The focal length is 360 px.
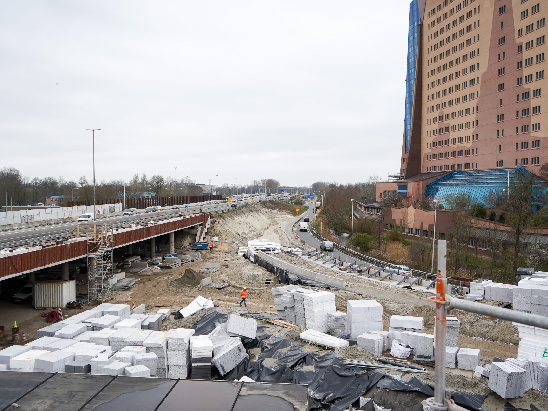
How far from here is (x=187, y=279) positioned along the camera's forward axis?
29.6 m

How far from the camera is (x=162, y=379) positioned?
7319 mm

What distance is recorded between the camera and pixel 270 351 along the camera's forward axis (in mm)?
13813

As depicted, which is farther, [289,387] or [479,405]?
[479,405]

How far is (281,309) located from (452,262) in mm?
26030

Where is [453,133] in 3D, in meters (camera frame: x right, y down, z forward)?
(32.99, -13.15, 66.33)

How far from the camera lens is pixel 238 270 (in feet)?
115

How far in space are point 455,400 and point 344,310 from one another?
1371cm

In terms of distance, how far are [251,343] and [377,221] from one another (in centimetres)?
5209

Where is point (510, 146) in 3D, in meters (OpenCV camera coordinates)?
(35.03, -8.82, 53.65)

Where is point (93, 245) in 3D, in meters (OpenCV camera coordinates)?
(-12.23, 2.69, 24.51)

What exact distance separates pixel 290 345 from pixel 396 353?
3.97 meters

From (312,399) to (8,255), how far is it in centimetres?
1646

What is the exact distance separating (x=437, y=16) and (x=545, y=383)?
7732 cm

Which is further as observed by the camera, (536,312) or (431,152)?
(431,152)

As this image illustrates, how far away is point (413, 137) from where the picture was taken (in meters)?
77.3

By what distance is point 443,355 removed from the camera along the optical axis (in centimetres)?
418

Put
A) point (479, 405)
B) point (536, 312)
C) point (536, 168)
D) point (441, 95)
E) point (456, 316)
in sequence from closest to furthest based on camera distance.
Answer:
point (479, 405) → point (536, 312) → point (456, 316) → point (536, 168) → point (441, 95)

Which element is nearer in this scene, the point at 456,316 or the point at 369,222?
the point at 456,316

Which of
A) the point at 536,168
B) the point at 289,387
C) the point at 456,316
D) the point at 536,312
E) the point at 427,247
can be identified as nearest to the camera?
the point at 289,387

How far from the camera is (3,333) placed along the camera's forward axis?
59.1 ft

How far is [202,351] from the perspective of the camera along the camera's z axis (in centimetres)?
1283

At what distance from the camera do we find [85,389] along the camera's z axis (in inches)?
273
